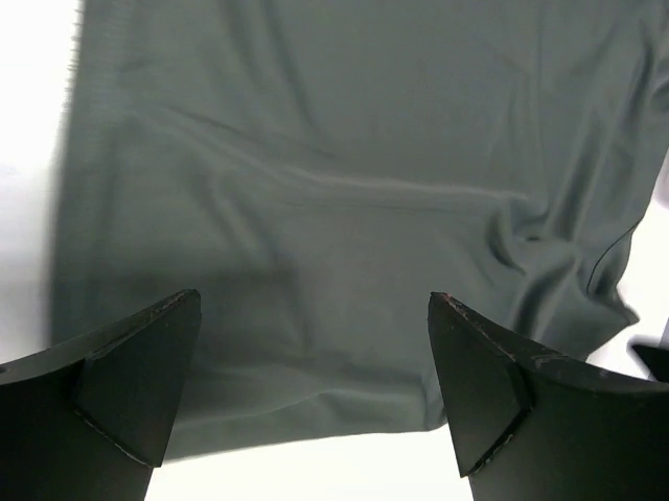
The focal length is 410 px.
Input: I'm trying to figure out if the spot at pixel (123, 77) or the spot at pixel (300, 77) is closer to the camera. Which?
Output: the spot at pixel (123, 77)
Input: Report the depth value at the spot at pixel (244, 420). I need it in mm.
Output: roughly 245 mm
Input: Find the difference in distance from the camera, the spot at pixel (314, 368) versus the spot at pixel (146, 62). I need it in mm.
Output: roughly 90 mm
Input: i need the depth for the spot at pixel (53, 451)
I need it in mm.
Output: roughly 72 mm
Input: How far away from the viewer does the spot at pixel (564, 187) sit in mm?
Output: roughly 353 mm
